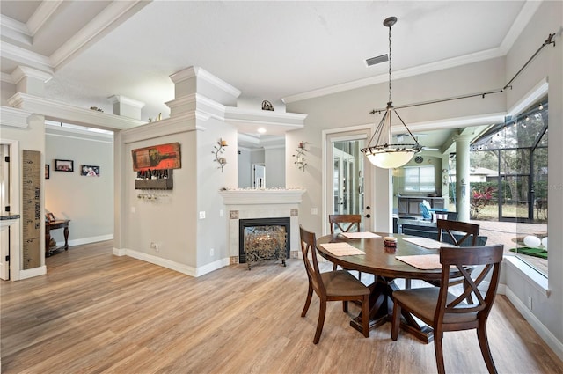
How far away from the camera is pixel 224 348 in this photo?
6.89ft

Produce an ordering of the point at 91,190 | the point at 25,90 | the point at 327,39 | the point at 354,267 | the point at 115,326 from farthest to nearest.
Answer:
the point at 91,190, the point at 25,90, the point at 327,39, the point at 115,326, the point at 354,267

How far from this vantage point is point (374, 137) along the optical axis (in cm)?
397

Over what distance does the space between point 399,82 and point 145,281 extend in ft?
16.0

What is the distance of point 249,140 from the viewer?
754 centimetres

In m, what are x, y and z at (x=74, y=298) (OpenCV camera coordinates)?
(-2.55, 1.37, 2.97)

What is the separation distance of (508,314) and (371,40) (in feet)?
11.2

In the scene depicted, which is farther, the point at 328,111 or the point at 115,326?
the point at 328,111

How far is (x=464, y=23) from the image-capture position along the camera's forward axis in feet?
8.67

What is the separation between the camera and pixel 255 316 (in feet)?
8.53

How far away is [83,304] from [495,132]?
590cm

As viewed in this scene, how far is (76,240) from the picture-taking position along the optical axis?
226 inches

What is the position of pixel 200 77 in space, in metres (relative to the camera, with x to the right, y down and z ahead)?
(-1.25, -1.68, 3.72)

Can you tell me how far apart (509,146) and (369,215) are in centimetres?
200

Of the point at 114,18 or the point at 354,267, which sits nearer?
the point at 354,267

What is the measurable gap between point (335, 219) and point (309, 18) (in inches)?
96.1

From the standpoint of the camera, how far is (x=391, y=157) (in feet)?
8.18

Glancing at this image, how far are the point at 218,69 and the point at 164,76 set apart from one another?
0.91 m

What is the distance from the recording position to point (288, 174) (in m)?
4.78

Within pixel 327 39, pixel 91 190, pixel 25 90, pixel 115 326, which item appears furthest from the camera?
pixel 91 190

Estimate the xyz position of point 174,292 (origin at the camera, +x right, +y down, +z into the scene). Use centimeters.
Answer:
(-141, 139, 318)

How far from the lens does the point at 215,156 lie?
402 cm
